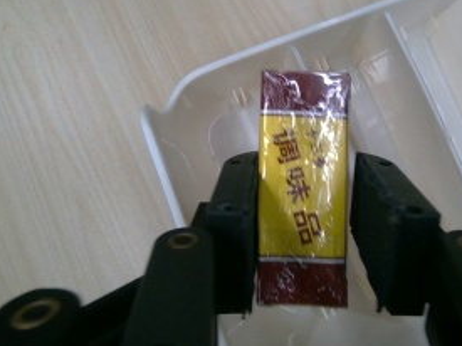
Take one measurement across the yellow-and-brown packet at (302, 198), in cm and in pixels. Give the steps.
Actual span ≈ 5.6 cm
Opposite edges: (301, 302), (305, 72)
Span in the image = √((305 − 301)² + (302 − 72)²) = 230 px
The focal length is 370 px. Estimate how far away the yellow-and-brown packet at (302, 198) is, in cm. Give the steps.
Distance = focal length × actual span ÷ span in the image = 370 × 5.6 ÷ 230 = 9.0 cm
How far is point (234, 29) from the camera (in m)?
0.224
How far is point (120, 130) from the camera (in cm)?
21.4
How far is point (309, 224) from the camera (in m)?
0.090
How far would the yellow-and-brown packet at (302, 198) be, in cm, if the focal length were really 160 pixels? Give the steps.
Distance = focal length × actual span ÷ span in the image = 160 × 5.6 ÷ 230 = 3.9 cm
